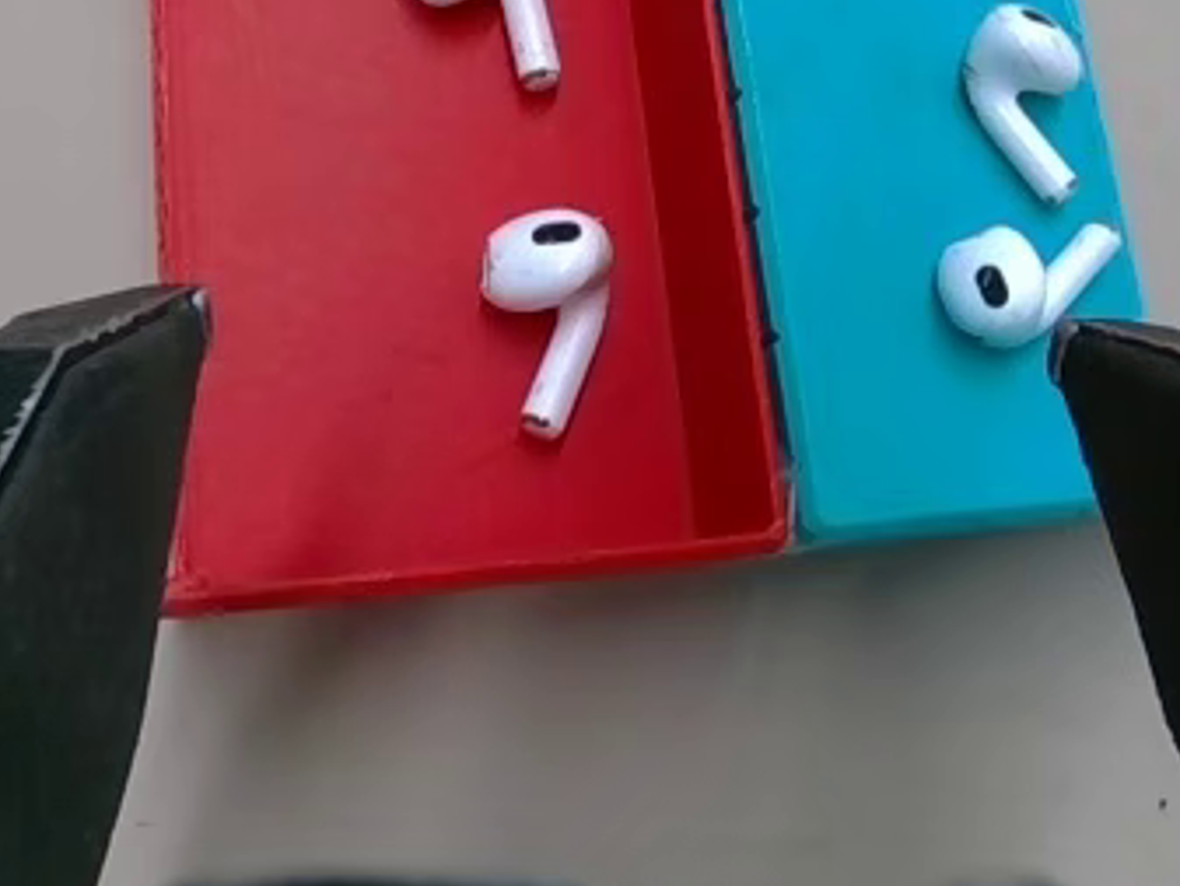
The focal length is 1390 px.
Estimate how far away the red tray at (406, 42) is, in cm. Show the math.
Real size ≈ 7.9 cm
Endpoints: (154, 53), (721, 30)
Size in pixels = sqrt((721 - 154)^2 + (53 - 30)^2) = 567 px
Depth = focal length * real size / size in pixels = 1390 * 7.9 / 567 = 19.4 cm
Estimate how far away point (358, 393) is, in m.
0.187
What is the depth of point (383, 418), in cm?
18.6
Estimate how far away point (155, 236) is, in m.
0.191
